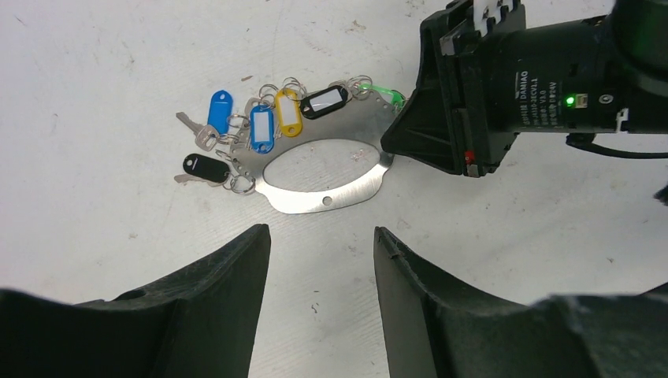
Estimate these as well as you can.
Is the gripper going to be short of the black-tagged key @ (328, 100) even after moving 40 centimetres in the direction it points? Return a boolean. false
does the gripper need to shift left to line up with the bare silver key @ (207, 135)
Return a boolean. true
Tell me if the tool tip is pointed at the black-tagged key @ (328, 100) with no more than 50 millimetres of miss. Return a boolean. false
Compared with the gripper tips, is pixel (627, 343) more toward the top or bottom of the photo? bottom
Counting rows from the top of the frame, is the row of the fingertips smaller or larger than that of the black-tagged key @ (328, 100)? larger
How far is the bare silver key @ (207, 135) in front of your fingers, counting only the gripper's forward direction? about 17.8 centimetres
